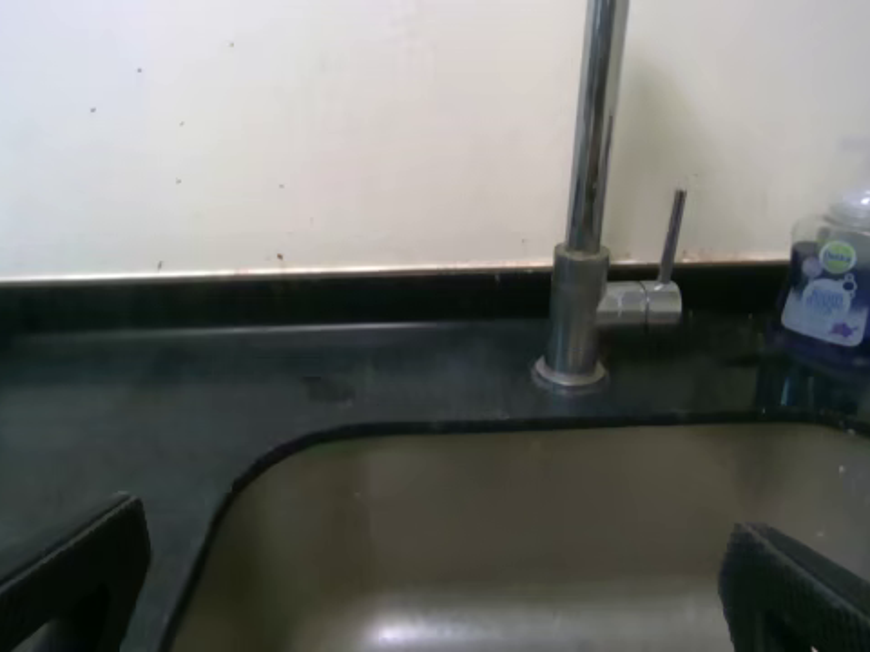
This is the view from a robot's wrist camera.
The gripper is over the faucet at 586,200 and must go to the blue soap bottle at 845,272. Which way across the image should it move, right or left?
right

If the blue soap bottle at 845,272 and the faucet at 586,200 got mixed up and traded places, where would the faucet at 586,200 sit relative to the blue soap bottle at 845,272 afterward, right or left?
right

